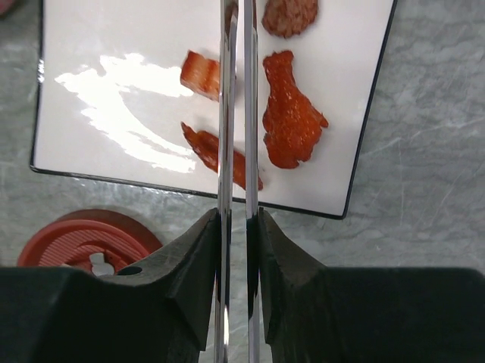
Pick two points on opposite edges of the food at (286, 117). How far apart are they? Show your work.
True span ≈ 5.7 cm
Opposite edges: (266, 78), (308, 158)
Apparent span = √((308 − 266)² + (158 − 78)²) = 90 px
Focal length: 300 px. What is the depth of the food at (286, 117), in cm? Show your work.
Depth = focal length × true span / apparent span = 300 × 5.7 / 90 = 19.0 cm
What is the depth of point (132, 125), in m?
0.200
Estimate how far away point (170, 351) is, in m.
0.072
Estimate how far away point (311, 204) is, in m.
0.203
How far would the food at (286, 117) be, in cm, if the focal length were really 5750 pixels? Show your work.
Depth = focal length × true span / apparent span = 5750 × 5.7 / 90 = 364.2 cm
